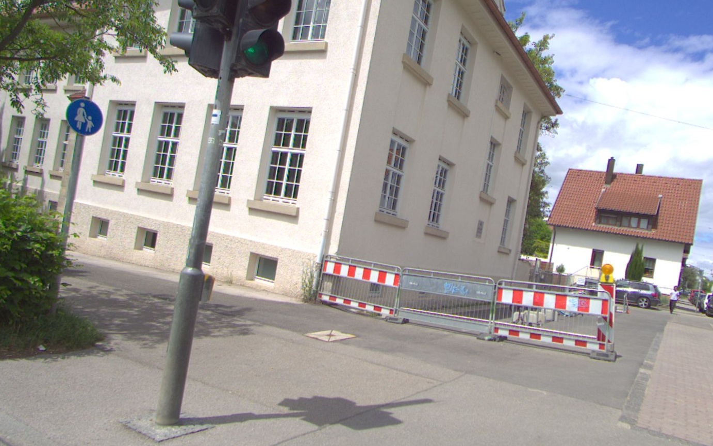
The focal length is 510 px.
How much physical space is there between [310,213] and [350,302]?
2.42 metres

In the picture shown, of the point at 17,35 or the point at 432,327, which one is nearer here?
the point at 17,35

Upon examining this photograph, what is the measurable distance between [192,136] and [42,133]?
54.7ft

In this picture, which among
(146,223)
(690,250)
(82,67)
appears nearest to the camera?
(82,67)

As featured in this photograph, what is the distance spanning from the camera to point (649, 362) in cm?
877

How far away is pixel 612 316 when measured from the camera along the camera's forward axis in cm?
867

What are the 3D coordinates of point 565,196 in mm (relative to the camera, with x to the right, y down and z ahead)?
(17206, -2106, 40768)

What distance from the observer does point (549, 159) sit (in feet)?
96.8

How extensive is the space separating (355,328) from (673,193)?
37.7m

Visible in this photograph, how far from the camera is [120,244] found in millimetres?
16461

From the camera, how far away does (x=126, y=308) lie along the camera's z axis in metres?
8.46

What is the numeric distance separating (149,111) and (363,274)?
9.32 metres

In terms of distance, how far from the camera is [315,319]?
9.51 metres

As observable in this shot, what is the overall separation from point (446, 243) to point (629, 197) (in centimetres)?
2834

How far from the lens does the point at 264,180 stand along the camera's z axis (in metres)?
13.7

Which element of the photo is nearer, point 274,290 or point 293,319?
point 293,319

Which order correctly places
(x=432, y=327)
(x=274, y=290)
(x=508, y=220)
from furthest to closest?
(x=508, y=220) > (x=274, y=290) > (x=432, y=327)

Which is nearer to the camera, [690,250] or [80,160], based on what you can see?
[80,160]

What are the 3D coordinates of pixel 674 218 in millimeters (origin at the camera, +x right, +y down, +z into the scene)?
(23259, -300, 35501)

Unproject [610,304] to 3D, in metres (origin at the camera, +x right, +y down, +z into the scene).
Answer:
(4.47, 1.38, 8.58)

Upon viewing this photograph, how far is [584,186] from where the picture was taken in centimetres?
4098

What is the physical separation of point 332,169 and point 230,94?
28.0ft

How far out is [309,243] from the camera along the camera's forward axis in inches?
489
